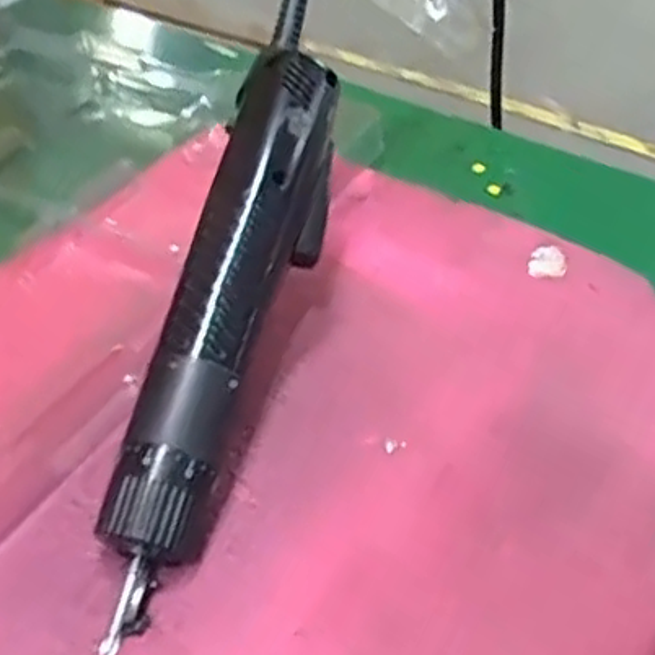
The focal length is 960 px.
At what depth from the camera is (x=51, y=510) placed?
32.9cm

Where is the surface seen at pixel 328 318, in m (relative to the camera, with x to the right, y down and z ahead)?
(0.000, -0.004, 0.401)

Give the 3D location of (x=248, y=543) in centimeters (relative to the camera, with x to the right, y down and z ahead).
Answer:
(-2.6, 7.2, 32.2)

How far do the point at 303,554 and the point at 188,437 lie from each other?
0.055m

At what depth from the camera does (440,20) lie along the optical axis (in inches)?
15.47

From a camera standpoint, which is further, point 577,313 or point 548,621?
point 577,313

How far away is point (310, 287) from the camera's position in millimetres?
409

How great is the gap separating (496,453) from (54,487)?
0.157 meters

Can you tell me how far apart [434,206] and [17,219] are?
0.647 feet

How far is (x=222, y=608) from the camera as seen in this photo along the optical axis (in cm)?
30.5

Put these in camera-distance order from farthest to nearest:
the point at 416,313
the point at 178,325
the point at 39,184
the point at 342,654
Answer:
the point at 39,184
the point at 416,313
the point at 178,325
the point at 342,654

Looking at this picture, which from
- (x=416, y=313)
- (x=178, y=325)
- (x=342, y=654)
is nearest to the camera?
(x=342, y=654)

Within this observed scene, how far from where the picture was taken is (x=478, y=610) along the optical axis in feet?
0.998

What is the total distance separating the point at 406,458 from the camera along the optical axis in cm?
34.4

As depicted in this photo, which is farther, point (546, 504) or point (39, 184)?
point (39, 184)

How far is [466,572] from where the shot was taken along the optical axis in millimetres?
313

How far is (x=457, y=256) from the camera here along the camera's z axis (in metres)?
0.438

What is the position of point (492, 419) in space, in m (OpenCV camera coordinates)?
(0.062, 0.035, 0.361)

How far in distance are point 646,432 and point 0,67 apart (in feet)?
1.334

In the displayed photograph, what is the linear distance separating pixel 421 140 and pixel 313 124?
0.168 metres

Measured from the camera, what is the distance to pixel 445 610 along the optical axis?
304mm

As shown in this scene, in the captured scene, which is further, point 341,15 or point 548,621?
point 341,15

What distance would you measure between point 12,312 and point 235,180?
4.85 inches
